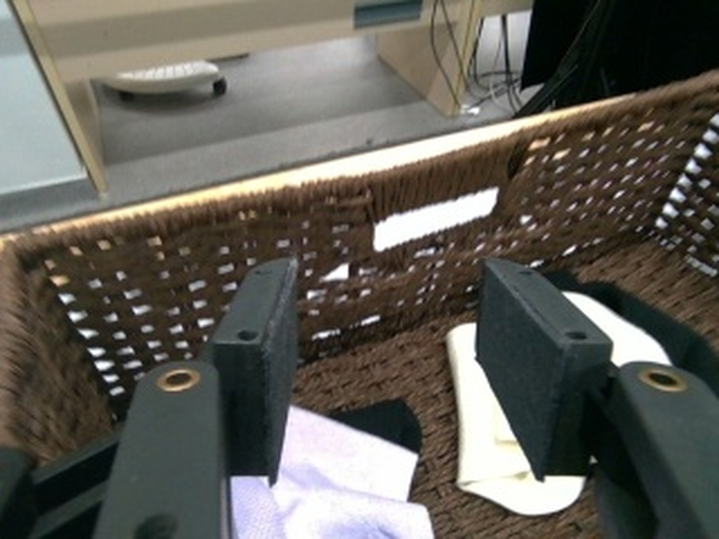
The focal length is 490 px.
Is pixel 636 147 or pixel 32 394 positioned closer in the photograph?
pixel 32 394

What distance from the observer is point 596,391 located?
0.074m

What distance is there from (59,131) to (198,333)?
127.3 centimetres

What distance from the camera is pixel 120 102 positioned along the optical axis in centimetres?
175.8

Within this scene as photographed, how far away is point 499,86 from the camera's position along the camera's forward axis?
1789 mm

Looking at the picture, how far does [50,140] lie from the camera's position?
48.29 inches

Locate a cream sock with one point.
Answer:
(513,448)

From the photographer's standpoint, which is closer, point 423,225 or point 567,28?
point 423,225

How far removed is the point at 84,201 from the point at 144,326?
1338 mm

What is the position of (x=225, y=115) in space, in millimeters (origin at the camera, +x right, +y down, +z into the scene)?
(-474, -545, 1704)

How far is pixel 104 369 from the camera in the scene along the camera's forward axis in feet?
0.738

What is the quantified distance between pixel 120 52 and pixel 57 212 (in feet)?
1.540

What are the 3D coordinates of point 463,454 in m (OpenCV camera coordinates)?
(0.050, 0.089, 0.235)

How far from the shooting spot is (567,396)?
0.075 metres

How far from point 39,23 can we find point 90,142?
33.2cm

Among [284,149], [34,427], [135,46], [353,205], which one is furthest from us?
[284,149]

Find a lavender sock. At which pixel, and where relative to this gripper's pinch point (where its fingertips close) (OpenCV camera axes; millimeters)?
(333, 481), offset (-15, 82, 92)

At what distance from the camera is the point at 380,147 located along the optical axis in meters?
1.578

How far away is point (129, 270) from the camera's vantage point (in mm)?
197
